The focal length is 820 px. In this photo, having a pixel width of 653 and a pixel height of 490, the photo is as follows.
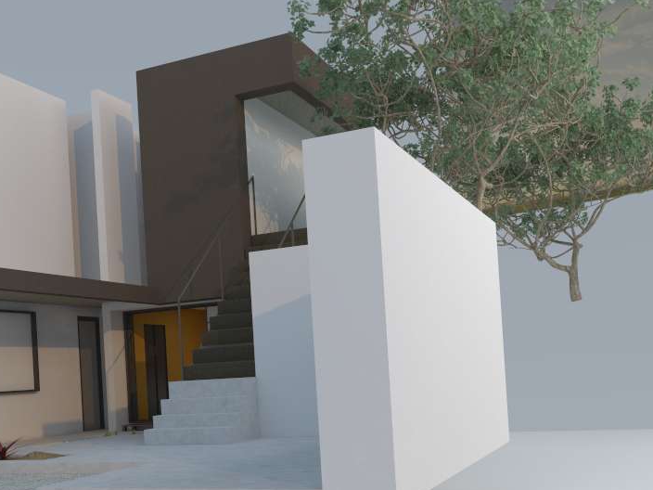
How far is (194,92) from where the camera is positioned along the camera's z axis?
42.8 feet

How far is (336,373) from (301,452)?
269cm

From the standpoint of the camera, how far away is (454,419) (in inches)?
256

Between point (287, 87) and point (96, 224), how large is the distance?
461cm

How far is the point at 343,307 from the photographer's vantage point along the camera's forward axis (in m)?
5.16

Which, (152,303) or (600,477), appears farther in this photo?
(152,303)

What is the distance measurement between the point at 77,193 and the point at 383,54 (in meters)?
6.84

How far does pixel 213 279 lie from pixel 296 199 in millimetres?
2703

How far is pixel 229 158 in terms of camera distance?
12.7m

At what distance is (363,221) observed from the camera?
5.18 meters

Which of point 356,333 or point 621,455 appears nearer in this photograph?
point 356,333

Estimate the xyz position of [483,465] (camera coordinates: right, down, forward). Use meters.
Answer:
(2.30, 3.20, 11.82)

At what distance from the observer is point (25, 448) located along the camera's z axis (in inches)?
414

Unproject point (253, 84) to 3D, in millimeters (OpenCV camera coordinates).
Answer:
(-1103, -2376, 12670)

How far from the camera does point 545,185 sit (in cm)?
1738

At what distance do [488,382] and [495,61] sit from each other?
15.6ft

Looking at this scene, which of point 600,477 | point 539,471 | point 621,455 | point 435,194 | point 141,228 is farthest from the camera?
point 141,228

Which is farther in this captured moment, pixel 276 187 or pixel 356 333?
pixel 276 187

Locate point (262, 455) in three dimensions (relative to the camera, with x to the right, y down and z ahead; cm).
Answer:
(-59, 196, 747)

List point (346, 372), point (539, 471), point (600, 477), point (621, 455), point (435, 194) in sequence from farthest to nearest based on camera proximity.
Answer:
point (621, 455)
point (539, 471)
point (600, 477)
point (435, 194)
point (346, 372)

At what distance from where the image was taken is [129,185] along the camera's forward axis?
14611mm

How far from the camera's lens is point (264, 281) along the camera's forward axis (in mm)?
9854

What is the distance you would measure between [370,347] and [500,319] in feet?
13.6
